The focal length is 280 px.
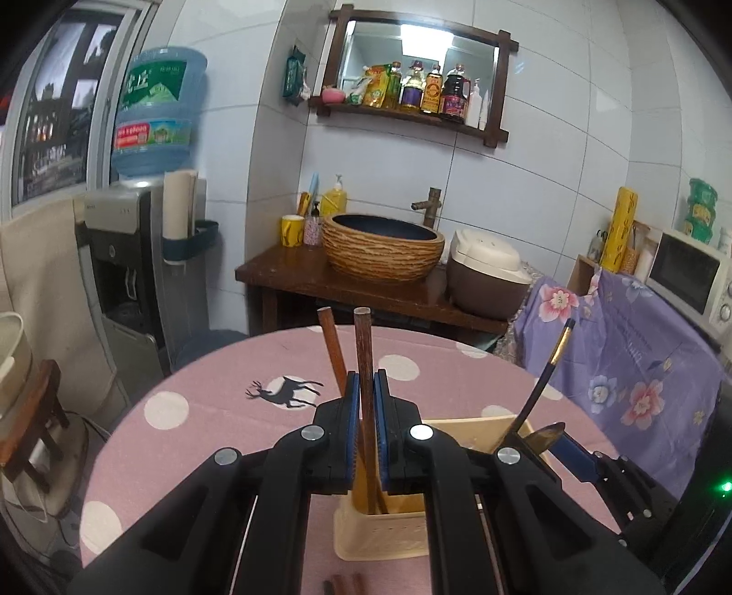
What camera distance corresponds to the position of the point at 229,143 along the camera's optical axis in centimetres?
65.5

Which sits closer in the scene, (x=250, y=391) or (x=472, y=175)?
(x=250, y=391)

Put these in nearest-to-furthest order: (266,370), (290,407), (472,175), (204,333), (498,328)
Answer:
1. (290,407)
2. (266,370)
3. (498,328)
4. (204,333)
5. (472,175)

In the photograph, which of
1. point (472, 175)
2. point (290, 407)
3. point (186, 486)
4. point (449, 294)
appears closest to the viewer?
point (186, 486)

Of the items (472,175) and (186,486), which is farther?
(472,175)

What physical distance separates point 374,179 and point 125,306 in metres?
1.02

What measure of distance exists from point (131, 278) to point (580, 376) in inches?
52.55

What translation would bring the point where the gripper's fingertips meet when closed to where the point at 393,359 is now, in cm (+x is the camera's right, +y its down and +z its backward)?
(4.8, 5.9, -37.0)

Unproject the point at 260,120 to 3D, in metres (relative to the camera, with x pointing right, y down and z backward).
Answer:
(-0.310, -0.547, -0.645)

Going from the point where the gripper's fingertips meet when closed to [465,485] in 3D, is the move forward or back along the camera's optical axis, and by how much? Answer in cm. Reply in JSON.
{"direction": "back", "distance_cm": 7.7}

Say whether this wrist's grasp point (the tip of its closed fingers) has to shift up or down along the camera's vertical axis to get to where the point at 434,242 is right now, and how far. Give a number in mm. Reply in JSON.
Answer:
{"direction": "up", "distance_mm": 215}

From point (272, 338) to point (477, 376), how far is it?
0.39 meters

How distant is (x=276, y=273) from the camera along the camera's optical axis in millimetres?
765

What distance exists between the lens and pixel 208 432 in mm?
289

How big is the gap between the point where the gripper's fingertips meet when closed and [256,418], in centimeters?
27.1

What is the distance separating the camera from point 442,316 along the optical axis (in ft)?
2.39

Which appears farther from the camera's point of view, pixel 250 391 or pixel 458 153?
pixel 458 153

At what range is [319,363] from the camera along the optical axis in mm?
458

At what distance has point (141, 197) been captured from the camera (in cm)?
46.8

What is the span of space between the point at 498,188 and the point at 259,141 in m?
0.90

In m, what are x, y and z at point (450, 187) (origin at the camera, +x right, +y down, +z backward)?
(0.335, -0.475, -1.010)

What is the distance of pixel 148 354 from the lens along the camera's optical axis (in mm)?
662

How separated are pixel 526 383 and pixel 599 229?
105.1 cm

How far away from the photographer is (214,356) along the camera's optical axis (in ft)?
1.36

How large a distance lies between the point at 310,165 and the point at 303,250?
0.38 m

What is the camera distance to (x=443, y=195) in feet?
3.37

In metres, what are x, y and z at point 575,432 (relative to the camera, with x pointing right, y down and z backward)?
(0.370, 0.222, -0.358)
